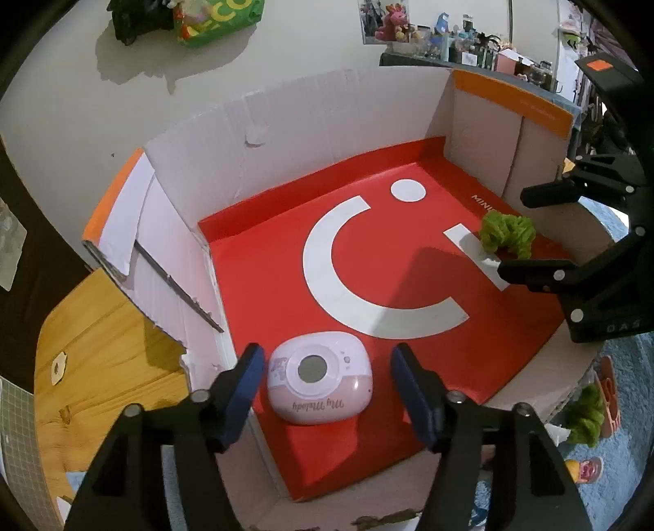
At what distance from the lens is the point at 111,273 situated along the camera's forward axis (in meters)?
0.063

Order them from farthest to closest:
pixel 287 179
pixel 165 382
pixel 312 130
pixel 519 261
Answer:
pixel 287 179
pixel 312 130
pixel 165 382
pixel 519 261

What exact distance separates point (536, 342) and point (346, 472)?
0.134m

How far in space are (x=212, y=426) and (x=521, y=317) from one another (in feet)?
0.570

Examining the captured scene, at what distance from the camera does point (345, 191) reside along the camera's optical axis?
21.3 centimetres

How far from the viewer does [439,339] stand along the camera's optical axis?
130mm

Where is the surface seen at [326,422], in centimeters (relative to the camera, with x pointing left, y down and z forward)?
(0.0, 6.5, 10.4)

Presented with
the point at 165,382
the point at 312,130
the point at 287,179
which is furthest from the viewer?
the point at 287,179

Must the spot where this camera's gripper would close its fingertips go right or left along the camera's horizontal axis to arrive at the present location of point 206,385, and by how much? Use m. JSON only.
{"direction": "left", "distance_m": 0.056}

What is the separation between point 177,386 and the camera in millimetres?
142

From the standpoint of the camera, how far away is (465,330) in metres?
0.130

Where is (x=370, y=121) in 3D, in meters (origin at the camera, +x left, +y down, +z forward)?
(-0.037, -0.138, 0.178)

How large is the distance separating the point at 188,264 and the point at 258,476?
0.437ft

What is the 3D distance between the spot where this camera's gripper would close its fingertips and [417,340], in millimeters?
51

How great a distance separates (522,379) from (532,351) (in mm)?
18

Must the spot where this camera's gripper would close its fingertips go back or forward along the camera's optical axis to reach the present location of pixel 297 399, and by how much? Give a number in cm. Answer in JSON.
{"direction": "back", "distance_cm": 3.0}

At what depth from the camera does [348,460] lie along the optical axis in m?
0.101

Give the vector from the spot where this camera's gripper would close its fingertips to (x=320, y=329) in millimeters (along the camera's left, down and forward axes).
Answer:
(4, -8, 16)

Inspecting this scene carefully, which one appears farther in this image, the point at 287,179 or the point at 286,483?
the point at 287,179

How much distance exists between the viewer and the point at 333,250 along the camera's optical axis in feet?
0.589

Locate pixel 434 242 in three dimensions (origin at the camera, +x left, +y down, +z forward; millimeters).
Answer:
(-79, -30, 172)

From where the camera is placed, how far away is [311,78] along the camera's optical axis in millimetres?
136

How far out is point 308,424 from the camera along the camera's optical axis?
0.105 meters

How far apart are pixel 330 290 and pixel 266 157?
0.364ft

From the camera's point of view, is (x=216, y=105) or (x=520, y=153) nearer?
(x=216, y=105)

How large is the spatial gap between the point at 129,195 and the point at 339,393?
0.440ft

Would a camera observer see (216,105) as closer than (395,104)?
Yes
